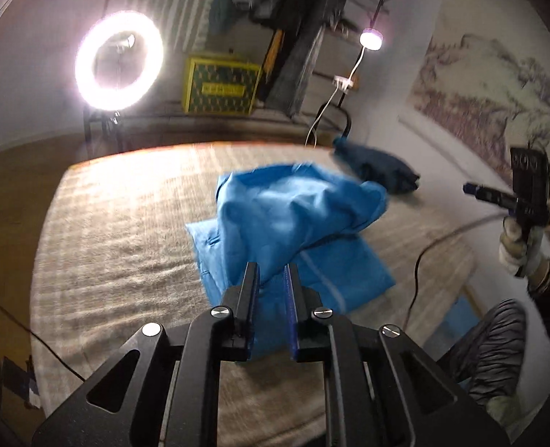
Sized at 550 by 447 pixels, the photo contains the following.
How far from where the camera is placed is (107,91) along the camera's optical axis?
34.9 centimetres

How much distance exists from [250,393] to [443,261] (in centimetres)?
60.7

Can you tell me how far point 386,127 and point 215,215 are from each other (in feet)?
5.148

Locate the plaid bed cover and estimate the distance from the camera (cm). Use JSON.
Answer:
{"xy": [117, 238], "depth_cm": 29.4}

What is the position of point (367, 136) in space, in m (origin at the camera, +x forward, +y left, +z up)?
(1.599, -0.744, 0.694)

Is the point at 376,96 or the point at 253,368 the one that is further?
the point at 376,96

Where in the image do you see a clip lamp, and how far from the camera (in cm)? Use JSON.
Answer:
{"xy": [370, 40], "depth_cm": 78.1}

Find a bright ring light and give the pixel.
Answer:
(119, 62)

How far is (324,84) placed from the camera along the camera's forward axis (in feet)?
4.895

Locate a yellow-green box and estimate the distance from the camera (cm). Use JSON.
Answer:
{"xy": [221, 86], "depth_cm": 86.9}

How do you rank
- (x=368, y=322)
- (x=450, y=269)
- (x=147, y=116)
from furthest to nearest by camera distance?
(x=147, y=116), (x=450, y=269), (x=368, y=322)

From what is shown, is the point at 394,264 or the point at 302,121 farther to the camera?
the point at 302,121

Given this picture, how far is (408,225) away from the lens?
1.911 feet

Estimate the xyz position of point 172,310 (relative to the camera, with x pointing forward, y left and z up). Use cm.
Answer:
(25.0, 12.9, -11.3)

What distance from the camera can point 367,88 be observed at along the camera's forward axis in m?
1.486

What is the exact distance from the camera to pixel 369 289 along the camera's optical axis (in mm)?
337

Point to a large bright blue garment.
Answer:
(291, 230)

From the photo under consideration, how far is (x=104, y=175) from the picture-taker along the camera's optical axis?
0.377m

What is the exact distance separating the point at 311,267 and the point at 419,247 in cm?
38.6

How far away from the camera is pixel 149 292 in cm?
25.6

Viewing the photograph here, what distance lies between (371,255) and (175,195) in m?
0.386

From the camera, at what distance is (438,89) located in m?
0.978
